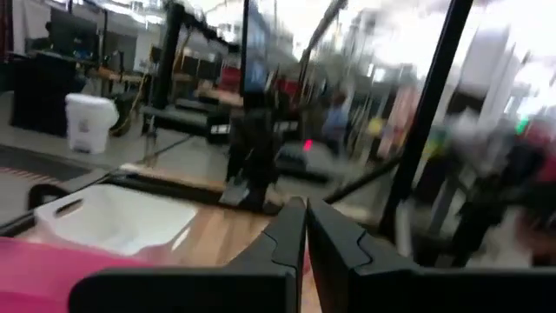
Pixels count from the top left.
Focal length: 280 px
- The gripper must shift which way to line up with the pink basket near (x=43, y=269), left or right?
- Left
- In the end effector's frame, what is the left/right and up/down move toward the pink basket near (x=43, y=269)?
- Left by 290 millimetres / down by 179 millimetres
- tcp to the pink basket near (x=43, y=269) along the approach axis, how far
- 167 millimetres
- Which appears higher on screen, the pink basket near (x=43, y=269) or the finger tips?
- The finger tips
